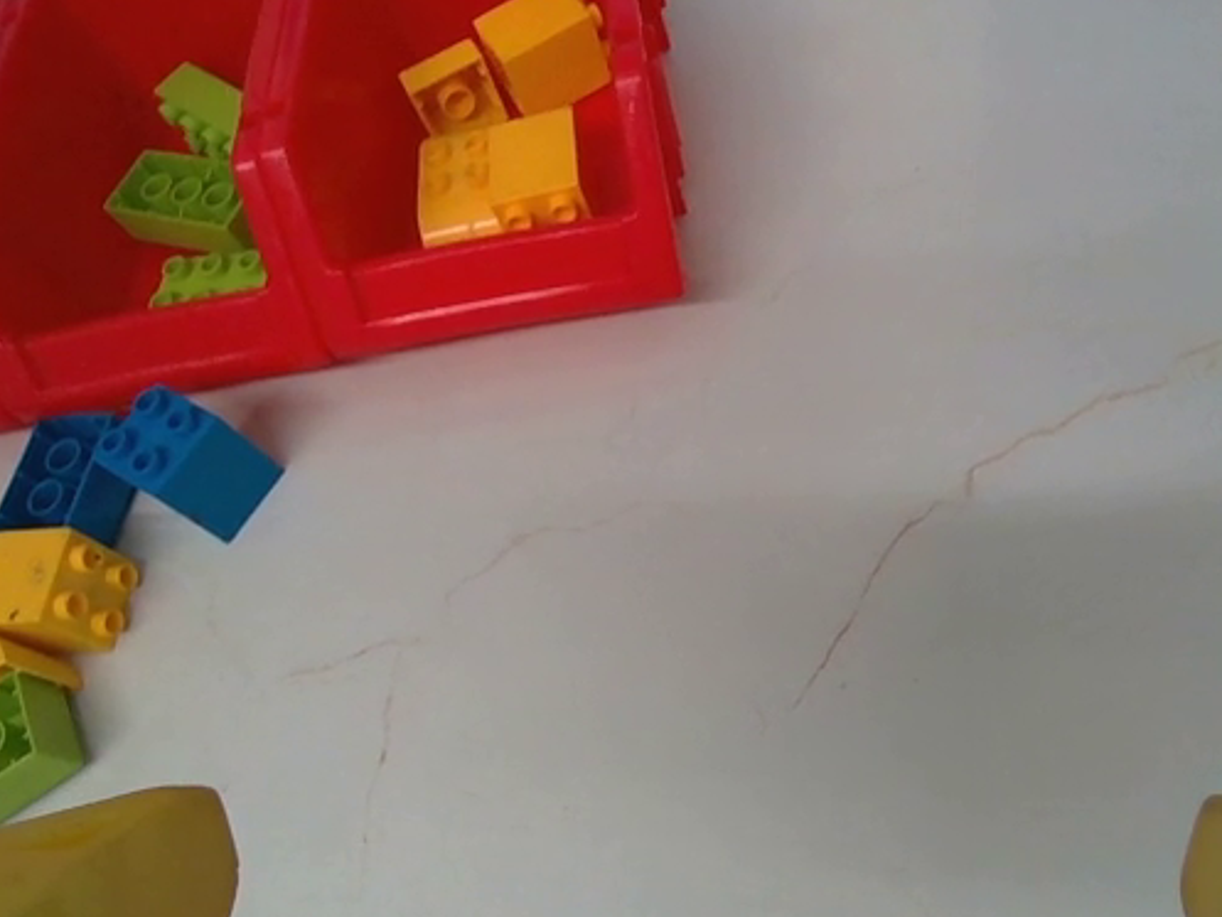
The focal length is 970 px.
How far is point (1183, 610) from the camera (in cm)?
25.8
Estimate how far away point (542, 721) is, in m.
0.279
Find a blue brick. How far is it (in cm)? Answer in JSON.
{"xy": [173, 446], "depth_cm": 30.2}
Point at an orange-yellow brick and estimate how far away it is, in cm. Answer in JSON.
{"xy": [52, 591], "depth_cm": 29.7}
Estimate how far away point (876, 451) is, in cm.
29.7
